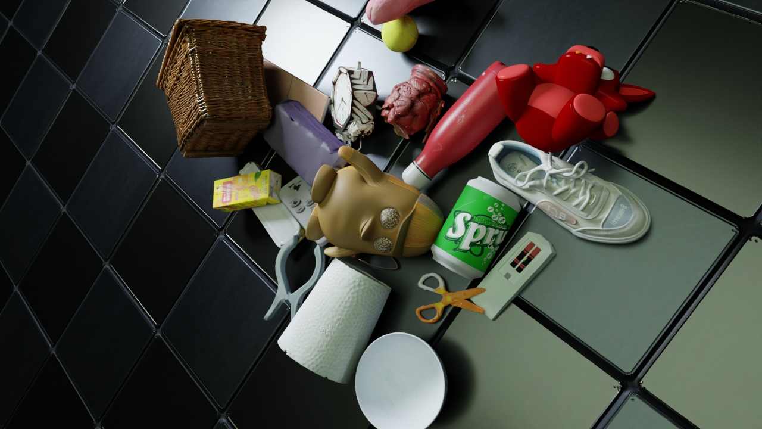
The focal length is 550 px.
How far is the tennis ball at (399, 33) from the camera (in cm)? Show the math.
Edges: (403, 16), (403, 52)
True size across the view ≈ 6.5 cm
Size in pixels = 52 − 16 = 36 px
Depth = focal length × true size / size in pixels = 550 × 6.5 / 36 = 99.3 cm
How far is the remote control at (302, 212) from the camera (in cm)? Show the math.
Edges: (282, 186), (327, 242)
True size across the view ≈ 13.0 cm
Size in pixels = √((327 − 282)² + (242 − 186)²) = 72 px
Depth = focal length × true size / size in pixels = 550 × 13.0 / 72 = 99.3 cm
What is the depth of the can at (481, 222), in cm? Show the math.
Edges: (500, 185), (451, 271)
True size across the view ≈ 14.7 cm
Size in pixels = √((500 − 451)² + (271 − 185)²) = 99 px
Depth = focal length × true size / size in pixels = 550 × 14.7 / 99 = 81.7 cm
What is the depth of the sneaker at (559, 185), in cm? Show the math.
Edges: (495, 143), (640, 238)
True size across the view ≈ 24.4 cm
Size in pixels = √((640 − 495)² + (238 − 143)²) = 173 px
Depth = focal length × true size / size in pixels = 550 × 24.4 / 173 = 77.6 cm
